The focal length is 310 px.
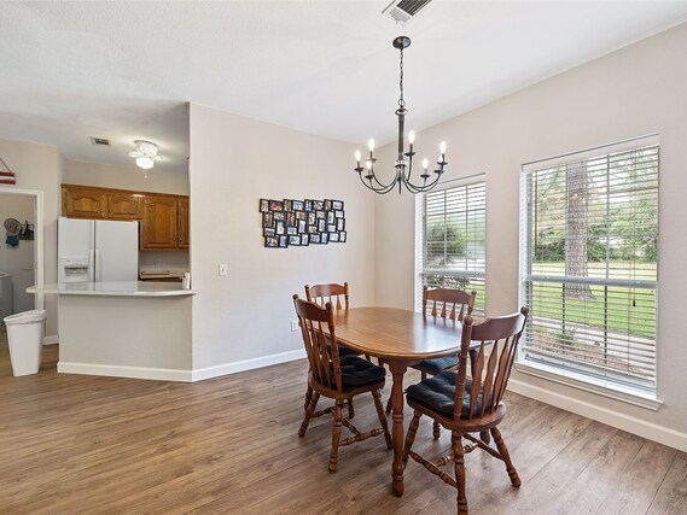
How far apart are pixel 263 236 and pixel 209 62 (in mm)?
1726

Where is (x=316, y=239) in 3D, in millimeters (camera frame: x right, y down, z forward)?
(-336, -228, 3947)

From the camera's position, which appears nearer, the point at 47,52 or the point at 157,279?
the point at 47,52

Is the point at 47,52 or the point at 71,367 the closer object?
the point at 47,52

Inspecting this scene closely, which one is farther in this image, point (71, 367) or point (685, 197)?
point (71, 367)

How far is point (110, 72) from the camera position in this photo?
2.57 meters

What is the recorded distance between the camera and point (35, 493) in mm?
1681

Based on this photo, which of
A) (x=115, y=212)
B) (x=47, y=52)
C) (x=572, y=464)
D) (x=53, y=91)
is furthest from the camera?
(x=115, y=212)

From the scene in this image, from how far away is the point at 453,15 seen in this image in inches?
76.2

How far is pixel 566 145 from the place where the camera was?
8.31ft

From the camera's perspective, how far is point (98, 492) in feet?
5.53

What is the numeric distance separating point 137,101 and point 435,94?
2.90 m

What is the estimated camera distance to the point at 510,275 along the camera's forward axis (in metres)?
2.90

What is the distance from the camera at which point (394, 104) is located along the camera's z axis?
312cm

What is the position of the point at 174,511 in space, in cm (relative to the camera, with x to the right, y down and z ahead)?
(-84, 127, 155)

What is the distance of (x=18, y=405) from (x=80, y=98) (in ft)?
9.20

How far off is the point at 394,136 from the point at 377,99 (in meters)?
1.05

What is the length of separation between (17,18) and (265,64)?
1.52 m

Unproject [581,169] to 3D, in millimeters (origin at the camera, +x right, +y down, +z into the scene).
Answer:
(1931, -714, 2503)

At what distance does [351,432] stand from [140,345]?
8.04ft

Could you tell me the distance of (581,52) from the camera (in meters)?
2.30

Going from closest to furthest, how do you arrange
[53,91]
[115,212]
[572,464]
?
[572,464]
[53,91]
[115,212]

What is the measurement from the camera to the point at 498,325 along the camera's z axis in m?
1.45
